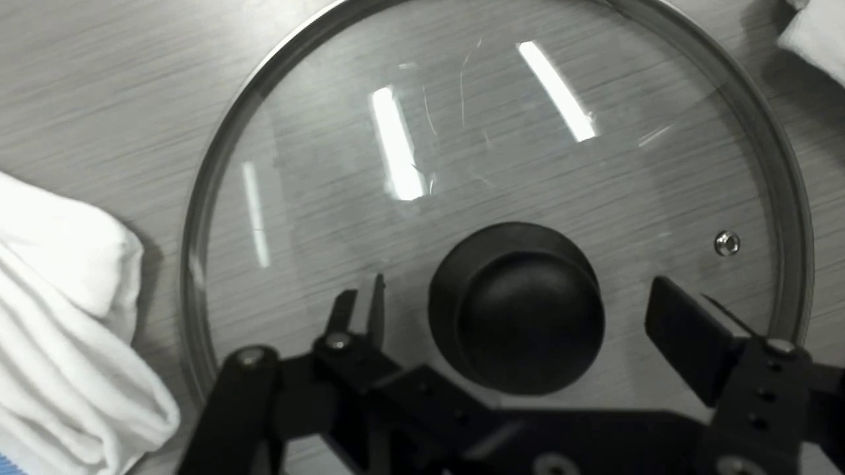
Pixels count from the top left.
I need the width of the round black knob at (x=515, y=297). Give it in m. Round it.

0.06 metres

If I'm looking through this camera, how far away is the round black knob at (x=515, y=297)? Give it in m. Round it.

0.15 metres

